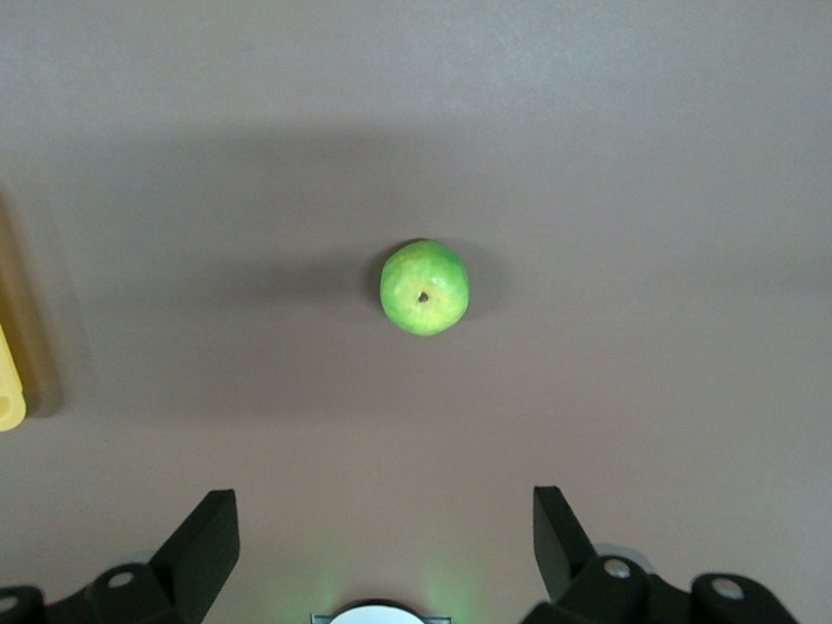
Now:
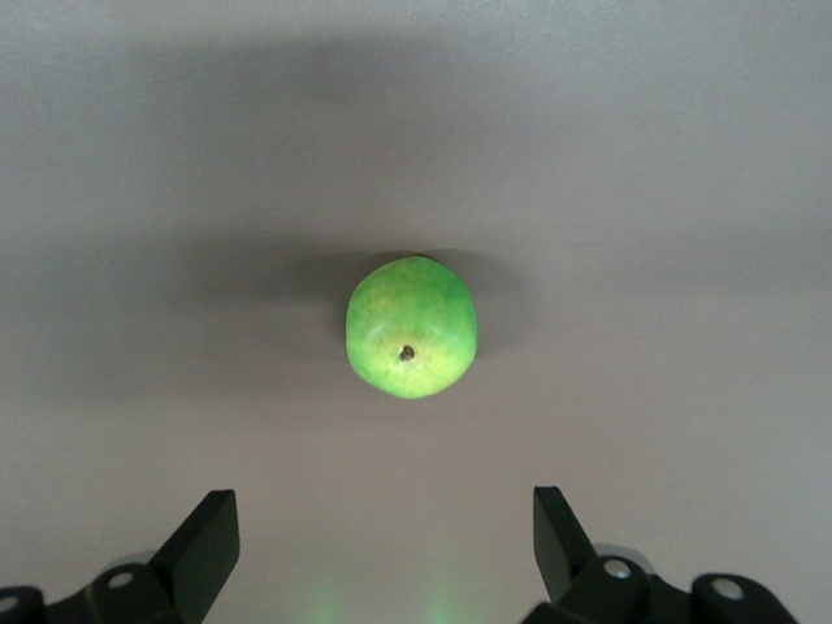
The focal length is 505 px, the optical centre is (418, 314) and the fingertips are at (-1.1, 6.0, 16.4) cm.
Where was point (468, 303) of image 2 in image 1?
[464, 269]
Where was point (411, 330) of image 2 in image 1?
[426, 280]
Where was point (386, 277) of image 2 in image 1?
[409, 249]
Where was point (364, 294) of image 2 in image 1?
[395, 260]
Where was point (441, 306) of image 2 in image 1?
[446, 265]
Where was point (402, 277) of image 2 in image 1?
[420, 248]
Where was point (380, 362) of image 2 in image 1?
[405, 303]
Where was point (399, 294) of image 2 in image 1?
[419, 257]
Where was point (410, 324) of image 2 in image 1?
[426, 276]
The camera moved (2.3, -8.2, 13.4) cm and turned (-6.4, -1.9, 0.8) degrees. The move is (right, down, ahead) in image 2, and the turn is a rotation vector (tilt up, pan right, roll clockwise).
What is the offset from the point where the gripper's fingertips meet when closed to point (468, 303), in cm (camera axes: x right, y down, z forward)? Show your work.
Same point in image 1: (464, 269)
Lens distortion: small
Corrected for the turn = (464, 269) rotated by (6.4, 1.9, -0.8) degrees = (481, 210)
Shift in y = 210 - 303 = -93 px
Pixels from centre = 210 - 314 = -104 px
Depth = (focal length · move down - pixels from centre · move ahead) / shift = (505 · (-8.2) - (-104) · 13.4) / (-93) = (-4141 - (-1393.6)) / (-93) = -2747.4 / (-93) = 29.5 cm
Right of the camera = (x - centre x) · depth / focal length = (468 - 418) · 29.5 / 505 = 2.9 cm
Down from the camera = (y - centre y) · depth / focal length = (303 - 314) · 29.5 / 505 = -0.6 cm
Offset = (right, down, depth) - fingertips = (2.9, -0.6, 29.5) - (-1.1, 6.0, 16.4) = (4.0, -6.6, 13.1) cm
Between the fingers? no
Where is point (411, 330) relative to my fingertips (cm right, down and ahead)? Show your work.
Same point in image 1: (426, 280)
Lens distortion: small
Corrected for the turn = (426, 280) rotated by (6.4, 1.9, -0.8) degrees = (442, 222)
Shift in y = 222 - 330 = -108 px
Pixels from centre = 222 - 314 = -92 px
Depth = (focal length · move down - pixels from centre · move ahead) / shift = (505 · (-8.2) - (-92) · 13.4) / (-108) = (-4141 - (-1232.8)) / (-108) = -2908.2 / (-108) = 26.9 cm
Right of the camera = (x - centre x) · depth / focal length = (411 - 418) · 26.9 / 505 = -0.4 cm
Down from the camera = (y - centre y) · depth / focal length = (330 - 314) · 26.9 / 505 = 0.9 cm
Offset = (right, down, depth) - fingertips = (-0.4, 0.9, 26.9) - (-1.1, 6.0, 16.4) = (0.7, -5.1, 10.5) cm
Between the fingers? no
